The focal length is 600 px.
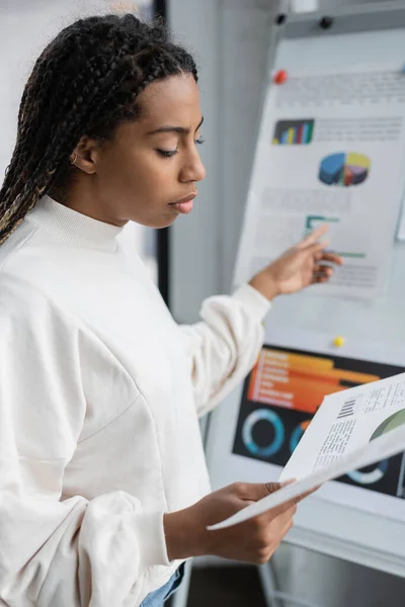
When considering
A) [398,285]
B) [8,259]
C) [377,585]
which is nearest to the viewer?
[8,259]

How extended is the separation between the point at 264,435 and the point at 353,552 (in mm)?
261

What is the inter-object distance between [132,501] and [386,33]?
971mm

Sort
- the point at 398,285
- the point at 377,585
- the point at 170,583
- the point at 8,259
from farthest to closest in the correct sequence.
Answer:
the point at 377,585 → the point at 398,285 → the point at 170,583 → the point at 8,259

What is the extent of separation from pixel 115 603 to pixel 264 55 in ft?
4.66

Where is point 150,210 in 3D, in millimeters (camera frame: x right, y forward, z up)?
(-63, 725, 112)

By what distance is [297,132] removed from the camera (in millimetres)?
1213

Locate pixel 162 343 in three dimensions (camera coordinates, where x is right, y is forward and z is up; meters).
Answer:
(-0.05, 0.79, -0.05)

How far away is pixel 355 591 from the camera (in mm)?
1486

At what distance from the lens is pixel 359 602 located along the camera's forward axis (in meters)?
1.48

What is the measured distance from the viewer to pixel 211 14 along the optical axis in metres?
1.62

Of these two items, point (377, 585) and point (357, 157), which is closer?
point (357, 157)

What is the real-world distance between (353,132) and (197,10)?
732 millimetres

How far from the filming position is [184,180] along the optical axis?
721 millimetres

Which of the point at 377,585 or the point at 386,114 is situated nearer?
the point at 386,114

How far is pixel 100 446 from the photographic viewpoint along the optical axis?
2.34 ft

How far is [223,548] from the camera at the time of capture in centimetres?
62

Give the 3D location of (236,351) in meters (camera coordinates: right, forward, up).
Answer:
(0.06, 1.02, -0.08)

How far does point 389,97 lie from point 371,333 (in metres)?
0.44

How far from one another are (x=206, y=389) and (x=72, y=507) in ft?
1.27

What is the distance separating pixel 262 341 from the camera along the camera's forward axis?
3.68 feet

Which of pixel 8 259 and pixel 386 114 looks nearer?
pixel 8 259

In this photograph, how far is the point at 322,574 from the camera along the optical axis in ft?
5.04
